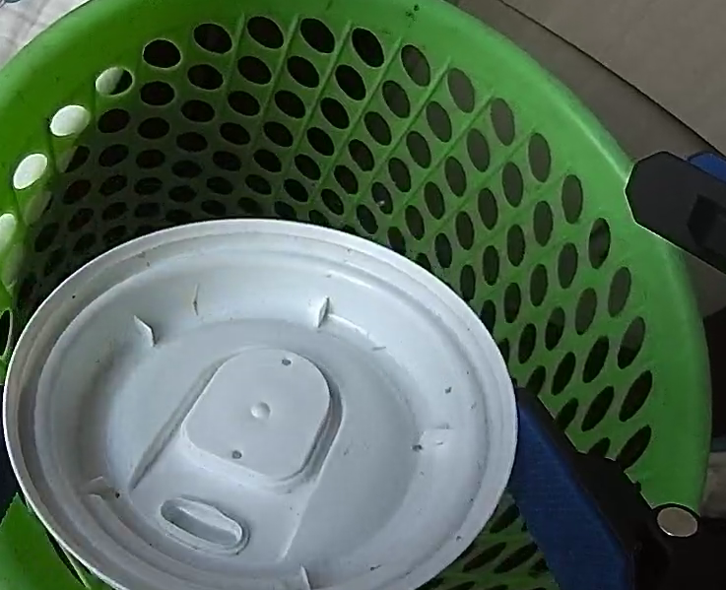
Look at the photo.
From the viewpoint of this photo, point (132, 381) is 11.0 centimetres away.
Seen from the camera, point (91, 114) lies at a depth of 18.2 centimetres.
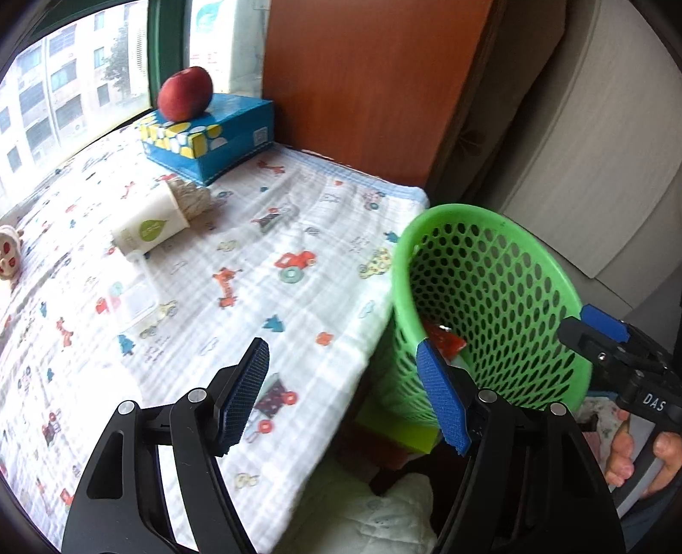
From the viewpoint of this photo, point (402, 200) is 33.7 centimetres away.
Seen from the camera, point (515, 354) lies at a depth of 32.0 centimetres.
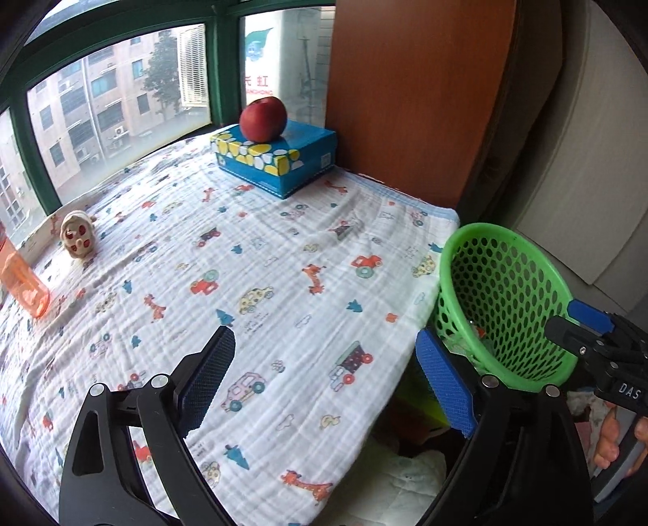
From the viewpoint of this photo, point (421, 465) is 26.6 centimetres away.
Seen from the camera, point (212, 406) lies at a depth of 20.7 centimetres.
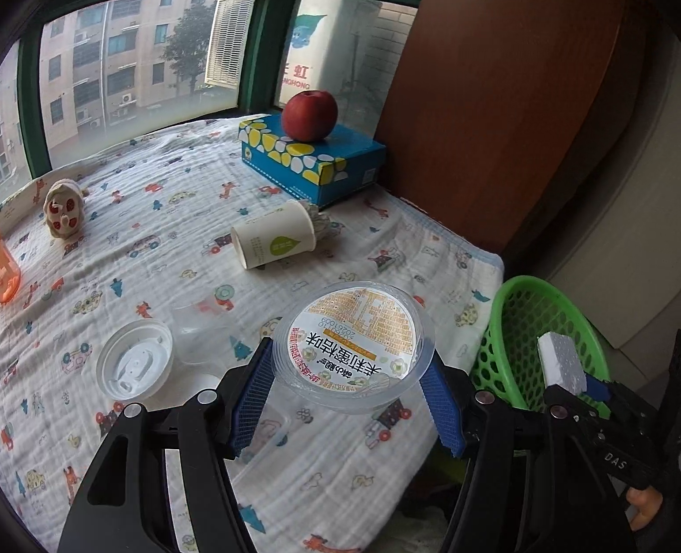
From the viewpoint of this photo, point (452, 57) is 28.2 centimetres away.
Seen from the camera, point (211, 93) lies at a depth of 56.1 centimetres.
